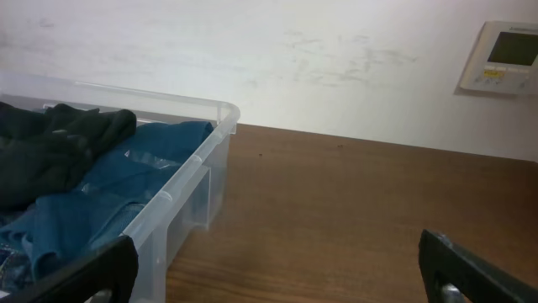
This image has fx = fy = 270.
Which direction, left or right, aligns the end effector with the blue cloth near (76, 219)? Left for the blue cloth near (76, 219).
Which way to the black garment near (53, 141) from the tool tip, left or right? Left, as far as I can tell.
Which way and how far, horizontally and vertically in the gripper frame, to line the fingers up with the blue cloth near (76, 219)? To center the blue cloth near (76, 219) on the tool axis, the gripper moves 5.7 inches to the left and 2.4 inches down.
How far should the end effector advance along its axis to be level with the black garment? Still 6.1 inches.
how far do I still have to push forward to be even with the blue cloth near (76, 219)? 3.6 inches along the approach axis.
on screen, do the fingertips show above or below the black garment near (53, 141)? The fingertips appear below the black garment near (53, 141) in the image.
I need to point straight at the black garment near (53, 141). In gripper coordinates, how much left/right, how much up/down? It's 7.7 inches to the left and 1.0 inches down.
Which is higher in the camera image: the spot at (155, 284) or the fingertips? In the camera image, the fingertips appear higher than the spot at (155, 284).
